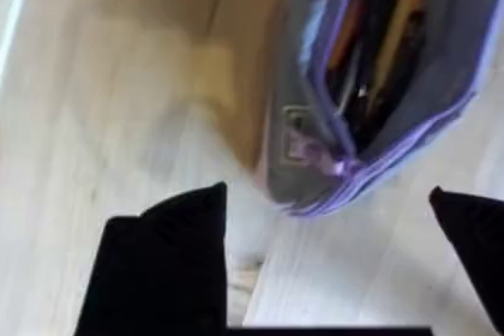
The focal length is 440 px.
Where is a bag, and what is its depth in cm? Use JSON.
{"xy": [426, 3], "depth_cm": 28.9}
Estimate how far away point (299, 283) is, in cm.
36.7
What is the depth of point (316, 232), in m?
0.357
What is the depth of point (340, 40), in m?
0.295
